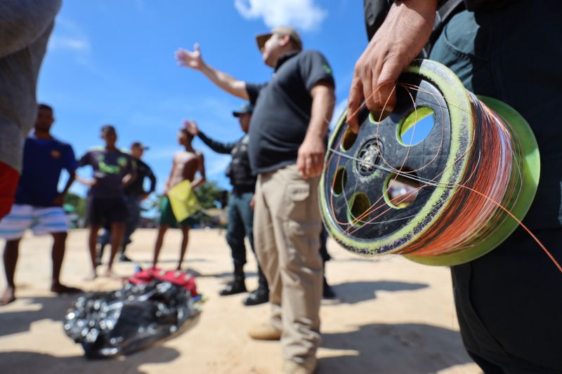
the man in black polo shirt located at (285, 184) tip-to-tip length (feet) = 5.3
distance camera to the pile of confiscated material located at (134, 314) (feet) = 6.2
